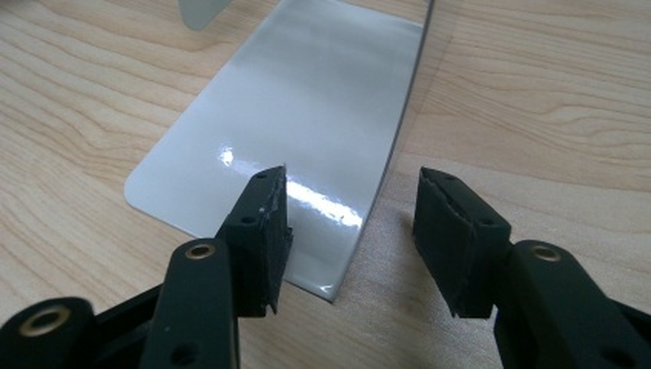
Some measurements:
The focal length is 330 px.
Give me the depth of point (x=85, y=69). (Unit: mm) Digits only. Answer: 154
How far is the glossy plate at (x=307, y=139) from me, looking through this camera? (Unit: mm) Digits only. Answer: 130
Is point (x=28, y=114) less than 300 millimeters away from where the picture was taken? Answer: Yes
